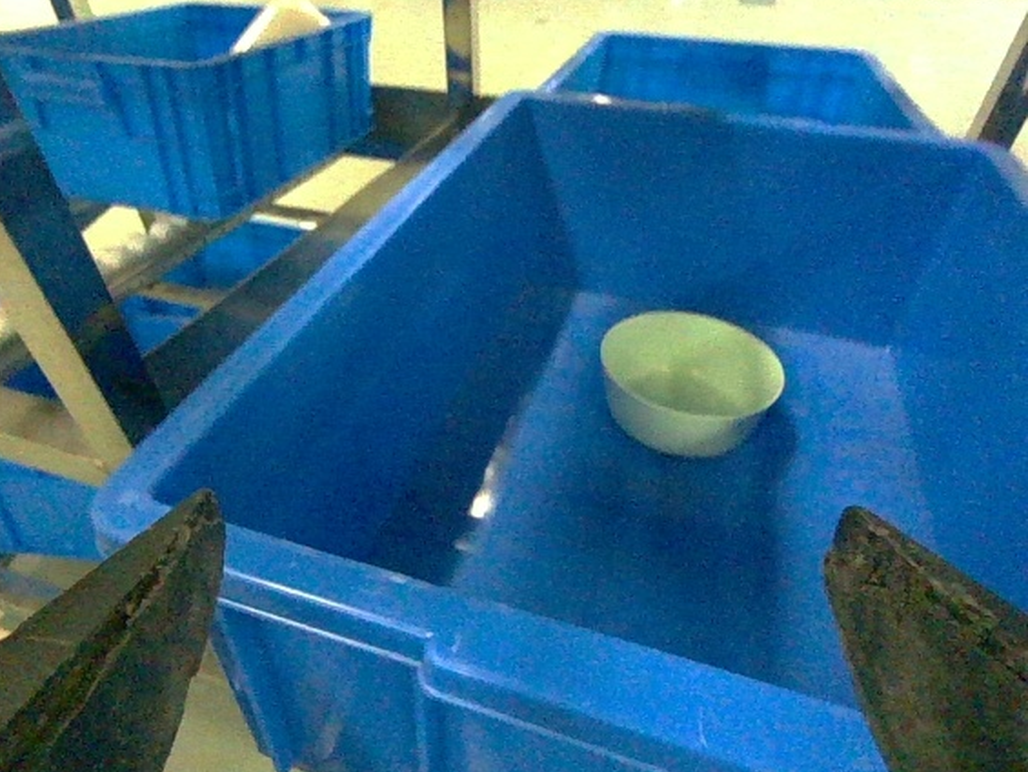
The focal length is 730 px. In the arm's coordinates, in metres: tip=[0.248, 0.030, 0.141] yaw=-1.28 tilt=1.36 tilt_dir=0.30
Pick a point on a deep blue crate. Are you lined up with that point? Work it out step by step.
Deep blue crate: at (464, 667)
Spot straight below the gripper: below the picture
Gap right in the picture ≈ -0.013 m
Gap up in the picture ≈ 0.020 m
Picture right, in the arm's axes = (cos(yaw), sin(yaw)) = (cos(-1.28), sin(-1.28)) = (0.287, -0.958)
Picture up, in the arm's axes = (-sin(yaw), cos(yaw)) = (0.958, 0.287)
Move = gap right × picture right + gap up × picture up = -0.013 × (0.287, -0.958) + 0.020 × (0.958, 0.287) = (0.015, 0.018) m
New position = tip + move = (0.248, 0.030) + (0.015, 0.018) = (0.263, 0.048) m
Length of the move = √(0.015² + 0.018²) = 0.023 m
Lined up (within 0.02 m)? 0.023 ≥ 0.02, so no
